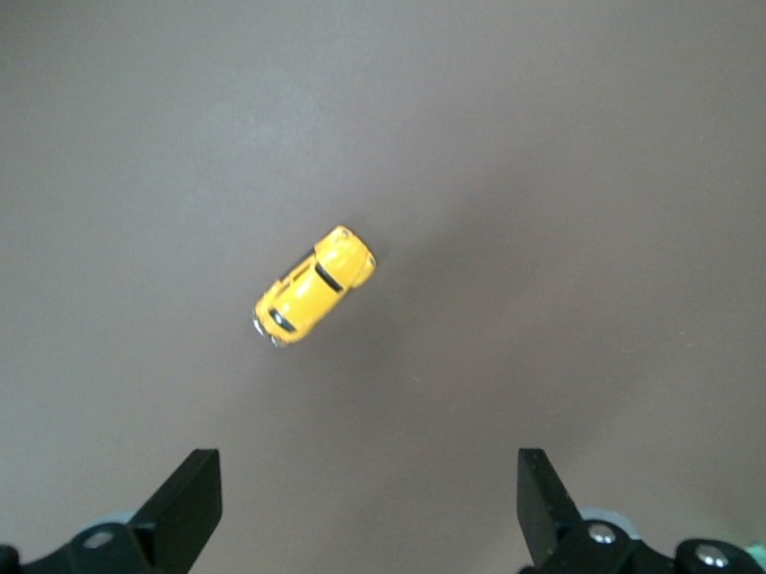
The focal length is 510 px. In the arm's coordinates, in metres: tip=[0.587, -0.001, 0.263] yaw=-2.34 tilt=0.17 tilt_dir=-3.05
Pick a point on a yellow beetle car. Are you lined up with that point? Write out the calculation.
Yellow beetle car: at (338, 264)
Spot straight below the gripper: (350, 285)
Error right in the picture ≈ -0.008 m
Error up in the picture ≈ 0.019 m
Picture right, in the arm's axes = (cos(yaw), sin(yaw)) = (cos(-2.34), sin(-2.34)) = (-0.696, -0.718)
Picture up, in the arm's axes = (-sin(yaw), cos(yaw)) = (0.718, -0.696)
Move = error right × picture right + error up × picture up = -0.008 × (-0.696, -0.718) + 0.019 × (0.718, -0.696) = (0.019, -0.007) m
Goal = tip + move = (0.587, -0.001) + (0.019, -0.007) = (0.606, -0.008) m
Distance to move = √(0.019² + (-0.007)²) = 0.02025 m
Lined up (within 0.02 m)? 0.02025 ≥ 0.02, so no
